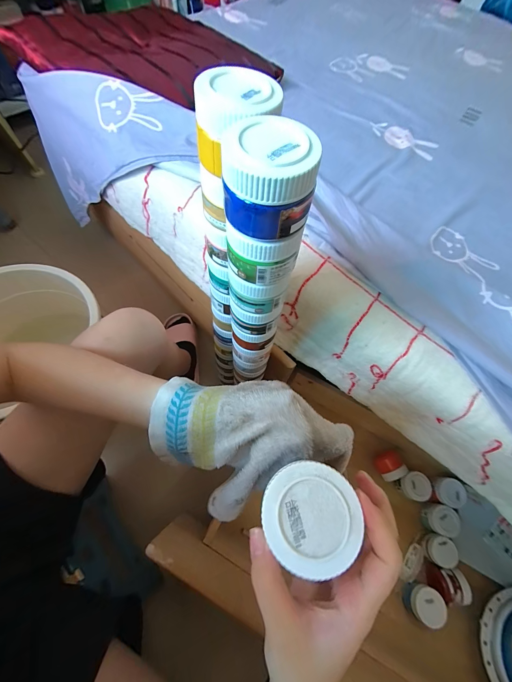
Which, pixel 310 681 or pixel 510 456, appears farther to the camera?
pixel 510 456

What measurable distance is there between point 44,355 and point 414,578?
2.622 ft

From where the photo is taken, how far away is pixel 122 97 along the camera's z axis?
0.495 metres

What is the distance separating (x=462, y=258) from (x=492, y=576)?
66.1cm

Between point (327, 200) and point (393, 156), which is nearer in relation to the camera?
point (327, 200)

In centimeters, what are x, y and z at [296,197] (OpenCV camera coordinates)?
(2.5, -9.0, 17.1)

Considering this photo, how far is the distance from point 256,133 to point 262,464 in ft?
0.767

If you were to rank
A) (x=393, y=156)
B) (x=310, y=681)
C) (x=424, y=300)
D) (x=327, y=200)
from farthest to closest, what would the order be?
(x=393, y=156) > (x=327, y=200) > (x=424, y=300) > (x=310, y=681)

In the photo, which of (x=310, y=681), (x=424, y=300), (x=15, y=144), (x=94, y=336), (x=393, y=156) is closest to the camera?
(x=310, y=681)

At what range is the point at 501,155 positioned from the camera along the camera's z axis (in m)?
0.621

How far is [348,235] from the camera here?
1.524ft

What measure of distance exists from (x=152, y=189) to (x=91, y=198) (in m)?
0.362

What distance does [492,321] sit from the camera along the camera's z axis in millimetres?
411

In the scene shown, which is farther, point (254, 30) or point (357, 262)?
point (254, 30)

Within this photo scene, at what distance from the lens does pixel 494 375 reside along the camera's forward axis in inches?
14.77

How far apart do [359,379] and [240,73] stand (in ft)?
1.370

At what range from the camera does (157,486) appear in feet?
2.566

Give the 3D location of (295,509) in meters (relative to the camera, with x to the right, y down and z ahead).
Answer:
(0.025, 0.106, 0.173)

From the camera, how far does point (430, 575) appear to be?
57.0 centimetres

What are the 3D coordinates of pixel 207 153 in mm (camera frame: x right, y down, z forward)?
(-37, -144, 210)

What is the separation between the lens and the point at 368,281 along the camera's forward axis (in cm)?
43.8

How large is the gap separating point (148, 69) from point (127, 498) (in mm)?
983

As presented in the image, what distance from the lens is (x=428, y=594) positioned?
55.0 cm
